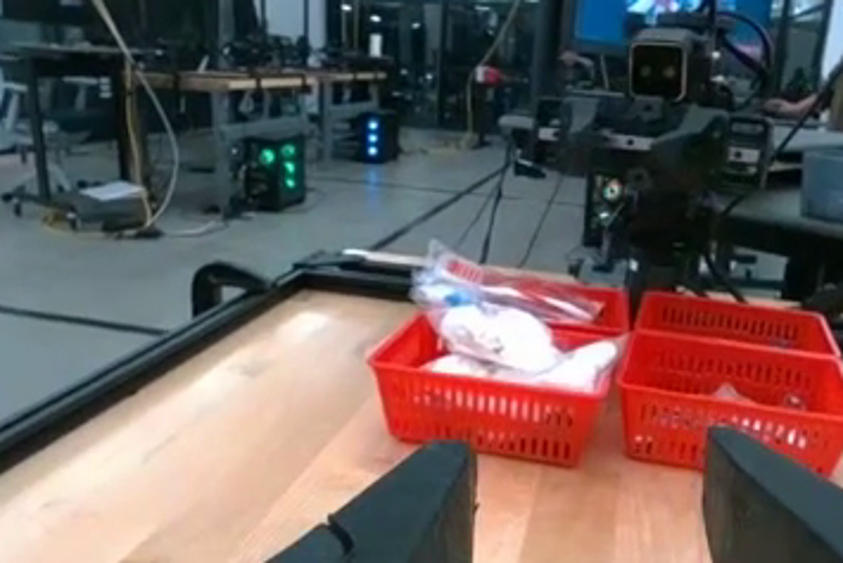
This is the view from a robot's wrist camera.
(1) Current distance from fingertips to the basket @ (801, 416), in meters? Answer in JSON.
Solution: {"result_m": 0.388}
